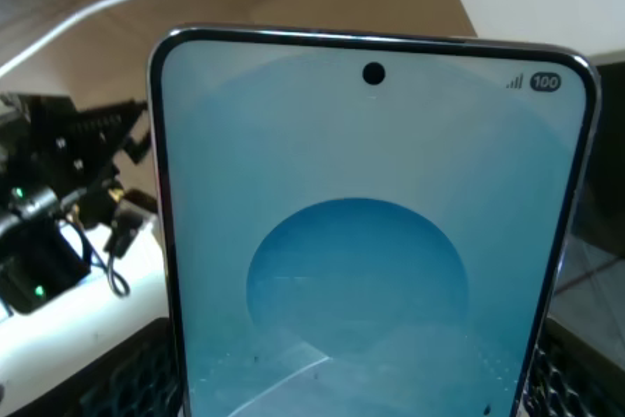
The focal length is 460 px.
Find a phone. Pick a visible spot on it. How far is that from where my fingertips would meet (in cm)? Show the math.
Where the fingertips would meet: at (343, 345), depth ≈ 9.5 cm
Phone: at (369, 154), depth ≈ 7.5 cm
Forward = object depth - fingertip depth = 7.5 - 9.5 = -2.0 cm
Right of the fingertips ≈ 0.5 cm
Down from the fingertips ≈ -3.9 cm
Straight-line distance = √(forward² + right² + down²) = √((-2.0)² + 0.5² + (-3.9)²) = 4.4 cm
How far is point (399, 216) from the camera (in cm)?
7.8
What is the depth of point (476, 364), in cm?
8.7
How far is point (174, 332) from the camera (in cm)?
8.7
